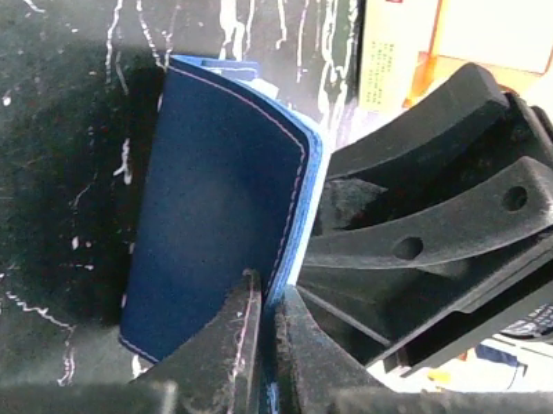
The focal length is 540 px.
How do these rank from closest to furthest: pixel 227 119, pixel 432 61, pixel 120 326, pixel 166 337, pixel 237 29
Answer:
pixel 227 119
pixel 166 337
pixel 120 326
pixel 237 29
pixel 432 61

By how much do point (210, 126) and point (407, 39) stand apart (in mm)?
289

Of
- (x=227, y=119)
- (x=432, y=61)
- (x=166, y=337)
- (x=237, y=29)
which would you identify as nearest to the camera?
(x=227, y=119)

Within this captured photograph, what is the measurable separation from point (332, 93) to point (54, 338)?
10.82 inches

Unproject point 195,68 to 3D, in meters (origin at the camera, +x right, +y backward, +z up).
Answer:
(-0.024, -0.163, 0.041)

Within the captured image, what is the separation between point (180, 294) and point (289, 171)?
0.204 feet

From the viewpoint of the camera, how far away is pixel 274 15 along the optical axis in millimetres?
262

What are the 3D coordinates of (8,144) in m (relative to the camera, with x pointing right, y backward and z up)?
(-0.067, -0.135, 0.016)

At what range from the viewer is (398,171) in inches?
7.50

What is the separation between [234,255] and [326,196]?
53 millimetres

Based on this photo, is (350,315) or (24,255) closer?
(24,255)

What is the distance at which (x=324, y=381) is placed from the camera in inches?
3.18

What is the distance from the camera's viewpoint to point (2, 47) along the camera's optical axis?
0.412 ft

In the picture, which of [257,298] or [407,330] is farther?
[407,330]

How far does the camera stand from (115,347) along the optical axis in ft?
0.678

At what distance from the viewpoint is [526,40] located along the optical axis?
0.655 metres

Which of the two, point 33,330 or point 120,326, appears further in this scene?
point 120,326

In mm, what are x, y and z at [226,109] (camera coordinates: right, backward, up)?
(-14, -154, 27)

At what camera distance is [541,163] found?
0.512 feet

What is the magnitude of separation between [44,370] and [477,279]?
138mm

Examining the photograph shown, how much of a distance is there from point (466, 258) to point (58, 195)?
12.4cm

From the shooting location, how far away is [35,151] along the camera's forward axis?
5.64 inches

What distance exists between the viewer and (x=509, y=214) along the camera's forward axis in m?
0.149
